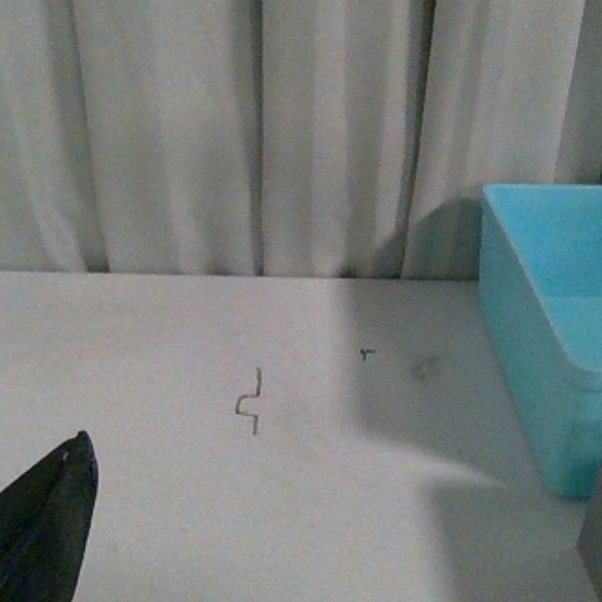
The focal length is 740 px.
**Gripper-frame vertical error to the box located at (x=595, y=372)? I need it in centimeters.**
Move the gripper 15.2 cm down.

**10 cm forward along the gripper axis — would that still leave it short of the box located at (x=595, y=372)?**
yes

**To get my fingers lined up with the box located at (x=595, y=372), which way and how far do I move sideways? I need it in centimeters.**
13.2 cm to the right, roughly.

